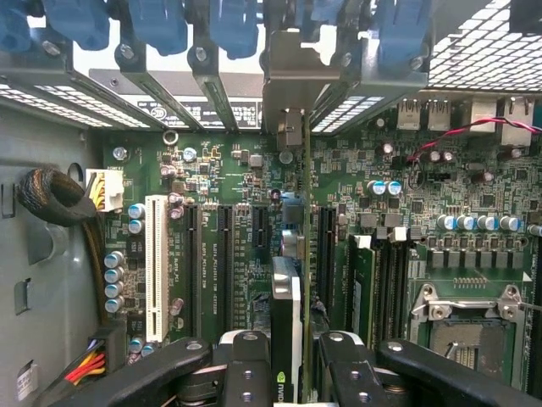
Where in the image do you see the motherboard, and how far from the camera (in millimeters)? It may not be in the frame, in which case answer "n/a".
(211, 169), 203 millimeters
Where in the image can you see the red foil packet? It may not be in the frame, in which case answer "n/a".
n/a
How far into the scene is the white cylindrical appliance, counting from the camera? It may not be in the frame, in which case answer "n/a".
n/a
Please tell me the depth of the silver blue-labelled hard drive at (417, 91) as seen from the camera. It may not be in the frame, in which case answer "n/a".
n/a
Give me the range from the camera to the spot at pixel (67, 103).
128 millimeters
